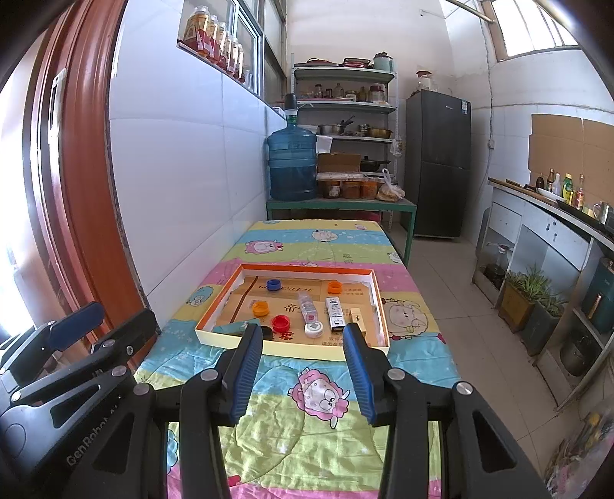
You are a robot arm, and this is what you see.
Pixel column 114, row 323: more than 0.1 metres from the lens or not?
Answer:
Yes
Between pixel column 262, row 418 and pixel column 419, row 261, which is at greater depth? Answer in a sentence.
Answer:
Comparing pixel column 419, row 261 and pixel column 262, row 418, the more distant object is pixel column 419, row 261.
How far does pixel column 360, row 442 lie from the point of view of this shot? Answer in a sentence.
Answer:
From the viewpoint of this photo, pixel column 360, row 442 is 0.21 metres away.
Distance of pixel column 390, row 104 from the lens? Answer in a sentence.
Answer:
Along the camera's viewing axis, pixel column 390, row 104 is 1.85 metres out.
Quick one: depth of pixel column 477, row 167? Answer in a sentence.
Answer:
The distance from the camera to pixel column 477, row 167 is 1.75 metres.
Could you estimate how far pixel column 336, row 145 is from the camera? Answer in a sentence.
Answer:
The scene depth at pixel column 336, row 145 is 2.19 metres.
